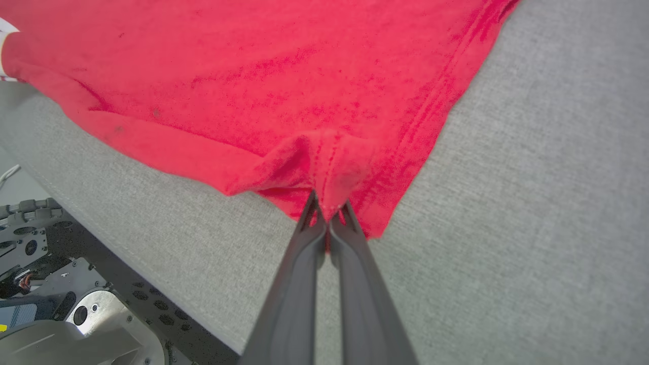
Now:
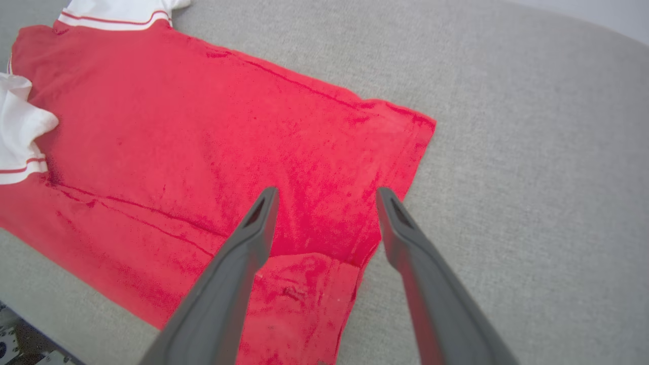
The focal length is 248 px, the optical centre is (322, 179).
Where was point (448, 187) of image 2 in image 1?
[584, 69]
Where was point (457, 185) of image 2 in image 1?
[595, 68]
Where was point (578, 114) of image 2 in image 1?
out of view
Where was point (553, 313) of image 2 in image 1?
out of view
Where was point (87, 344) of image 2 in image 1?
[107, 215]
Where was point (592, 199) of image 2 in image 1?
out of view
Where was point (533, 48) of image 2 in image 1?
out of view
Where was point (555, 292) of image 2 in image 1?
out of view
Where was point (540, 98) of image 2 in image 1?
out of view
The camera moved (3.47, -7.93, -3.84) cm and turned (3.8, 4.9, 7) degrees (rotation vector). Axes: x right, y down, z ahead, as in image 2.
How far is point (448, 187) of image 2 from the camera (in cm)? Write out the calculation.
Match in image 1: (584, 69)
Lens distortion: too large to triangulate
Depth ≈ 19.2 cm
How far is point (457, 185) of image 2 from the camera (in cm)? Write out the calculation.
Match in image 1: (595, 68)
Lens distortion: too large to triangulate
Depth ≈ 19.3 cm
